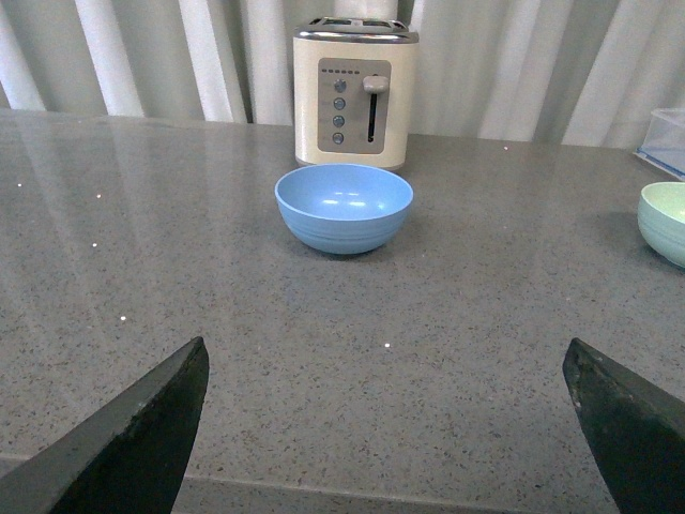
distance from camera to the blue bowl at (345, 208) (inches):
20
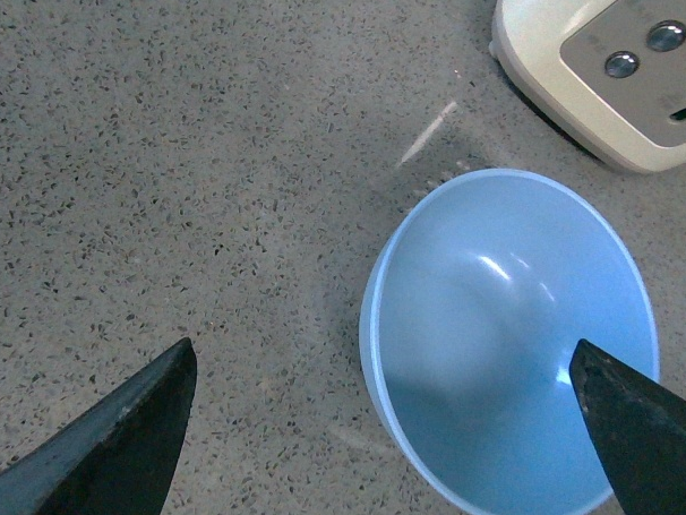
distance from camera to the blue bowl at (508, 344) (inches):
8
